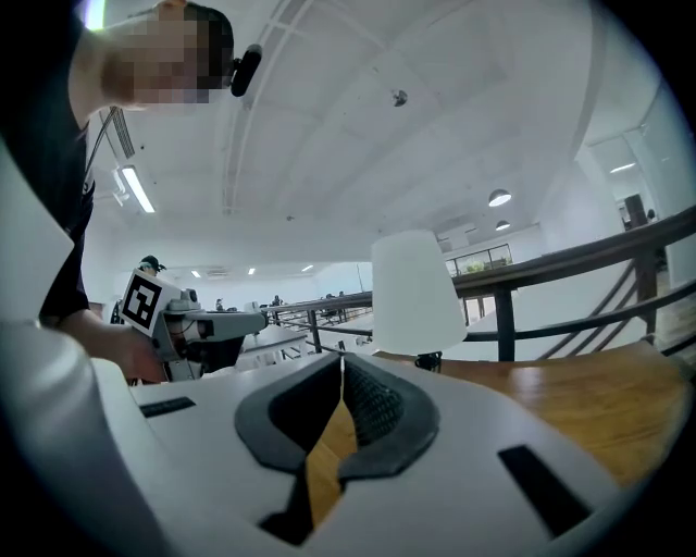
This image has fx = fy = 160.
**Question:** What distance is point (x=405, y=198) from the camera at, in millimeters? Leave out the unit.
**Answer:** 4506

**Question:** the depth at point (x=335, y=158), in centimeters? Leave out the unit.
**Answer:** 289

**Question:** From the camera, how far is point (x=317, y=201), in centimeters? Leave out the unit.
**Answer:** 420

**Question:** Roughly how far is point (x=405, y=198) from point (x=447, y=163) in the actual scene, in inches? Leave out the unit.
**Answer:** 62

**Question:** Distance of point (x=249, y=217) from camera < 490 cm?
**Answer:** Yes.

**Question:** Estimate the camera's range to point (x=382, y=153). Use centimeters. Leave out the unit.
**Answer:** 292

